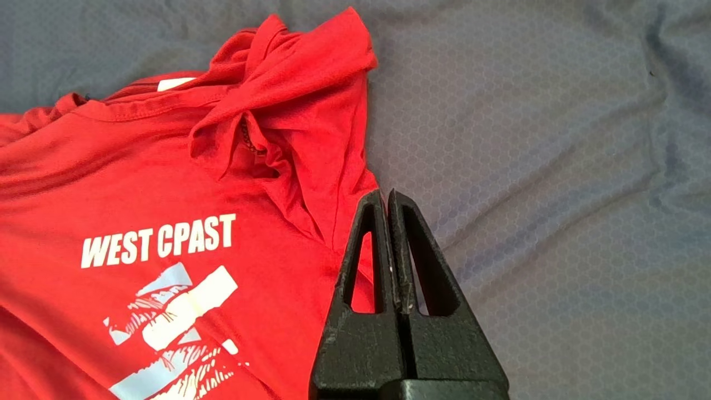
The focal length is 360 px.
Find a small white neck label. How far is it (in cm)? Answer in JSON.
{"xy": [175, 83], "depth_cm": 28.5}
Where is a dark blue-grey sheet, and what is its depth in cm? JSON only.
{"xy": [555, 167], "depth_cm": 24.4}
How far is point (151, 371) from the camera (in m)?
0.274
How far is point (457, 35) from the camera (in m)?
0.267
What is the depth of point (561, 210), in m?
0.240
